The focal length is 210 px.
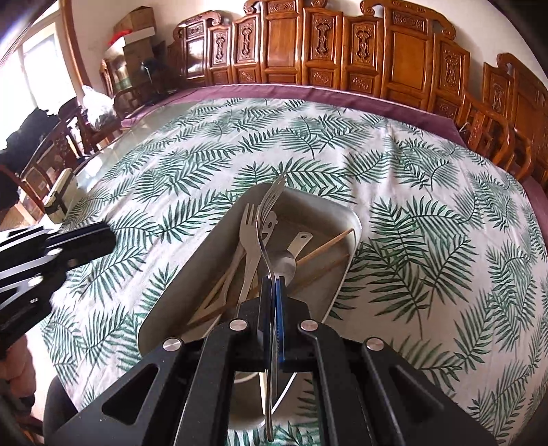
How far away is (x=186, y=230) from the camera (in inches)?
10.38

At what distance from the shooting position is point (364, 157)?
1.057 feet

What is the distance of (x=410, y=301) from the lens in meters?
0.178

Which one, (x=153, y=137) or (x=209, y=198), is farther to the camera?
(x=153, y=137)

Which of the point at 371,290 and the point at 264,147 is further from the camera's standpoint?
the point at 264,147

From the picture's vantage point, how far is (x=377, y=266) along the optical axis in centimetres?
20.7

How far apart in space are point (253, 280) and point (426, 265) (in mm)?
199

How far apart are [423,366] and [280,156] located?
0.355 meters

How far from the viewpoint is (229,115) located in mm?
485

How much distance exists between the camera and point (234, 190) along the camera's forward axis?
299 mm

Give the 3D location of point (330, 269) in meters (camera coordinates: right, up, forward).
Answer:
(0.060, -0.039, 0.210)

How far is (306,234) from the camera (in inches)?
9.11

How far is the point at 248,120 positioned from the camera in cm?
44.8

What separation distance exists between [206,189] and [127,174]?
9.81 inches

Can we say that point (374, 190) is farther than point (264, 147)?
No

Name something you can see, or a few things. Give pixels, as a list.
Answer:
- metal fork (260,224)

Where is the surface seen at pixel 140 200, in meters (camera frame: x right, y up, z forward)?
(-0.232, 0.054, 0.317)

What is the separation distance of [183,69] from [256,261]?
1797mm
